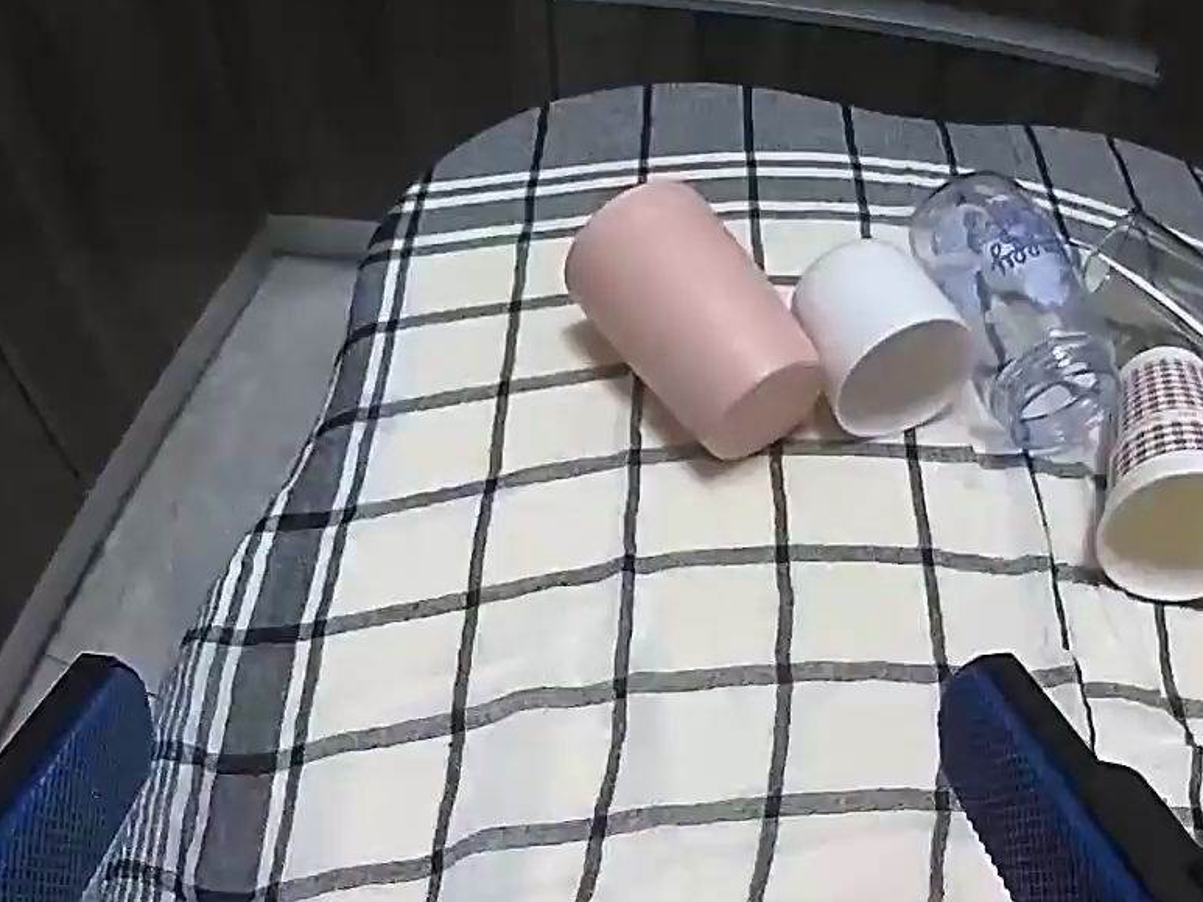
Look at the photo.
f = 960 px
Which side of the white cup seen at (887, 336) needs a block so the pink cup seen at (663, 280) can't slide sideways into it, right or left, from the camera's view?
left

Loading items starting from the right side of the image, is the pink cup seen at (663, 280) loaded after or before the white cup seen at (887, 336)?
after

